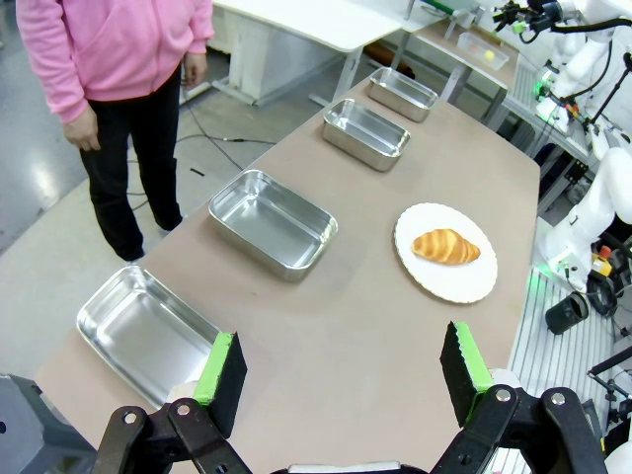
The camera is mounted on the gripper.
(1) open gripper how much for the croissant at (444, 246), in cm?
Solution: roughly 6.8 cm
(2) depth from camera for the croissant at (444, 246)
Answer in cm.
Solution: roughly 61.1 cm
